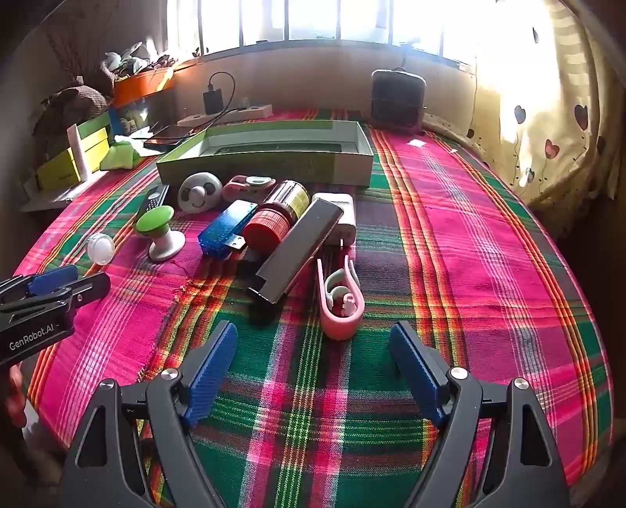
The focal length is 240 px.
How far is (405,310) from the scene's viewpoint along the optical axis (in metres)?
0.132

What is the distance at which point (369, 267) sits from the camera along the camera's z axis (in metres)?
0.155

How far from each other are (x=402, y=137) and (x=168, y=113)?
28.69 inches

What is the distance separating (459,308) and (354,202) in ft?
0.427

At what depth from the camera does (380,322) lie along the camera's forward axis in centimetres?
12.7

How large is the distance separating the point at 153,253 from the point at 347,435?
183 millimetres

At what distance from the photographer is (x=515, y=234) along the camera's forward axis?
18.7cm

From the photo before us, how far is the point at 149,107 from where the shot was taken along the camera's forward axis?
0.487m

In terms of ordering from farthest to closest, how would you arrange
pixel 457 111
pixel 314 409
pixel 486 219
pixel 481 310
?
pixel 457 111, pixel 486 219, pixel 481 310, pixel 314 409

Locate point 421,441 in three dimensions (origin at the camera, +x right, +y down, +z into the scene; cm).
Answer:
(5.0, 8.2, 7.8)

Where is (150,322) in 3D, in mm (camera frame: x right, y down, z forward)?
(-101, 38, 124)

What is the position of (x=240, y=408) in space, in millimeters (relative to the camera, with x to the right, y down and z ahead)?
(-33, 68, 93)

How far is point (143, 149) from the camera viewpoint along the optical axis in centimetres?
32.3

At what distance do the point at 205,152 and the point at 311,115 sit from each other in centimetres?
31.5

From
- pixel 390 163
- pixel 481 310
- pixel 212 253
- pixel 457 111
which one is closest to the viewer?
pixel 481 310

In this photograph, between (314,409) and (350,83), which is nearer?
(314,409)

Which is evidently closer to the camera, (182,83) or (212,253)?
(212,253)

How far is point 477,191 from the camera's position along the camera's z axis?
24.9cm

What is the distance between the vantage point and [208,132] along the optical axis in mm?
327

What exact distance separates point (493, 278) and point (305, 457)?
17.1 cm

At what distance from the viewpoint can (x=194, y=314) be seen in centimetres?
13.0

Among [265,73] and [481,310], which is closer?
[481,310]

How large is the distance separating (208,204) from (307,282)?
0.127 metres
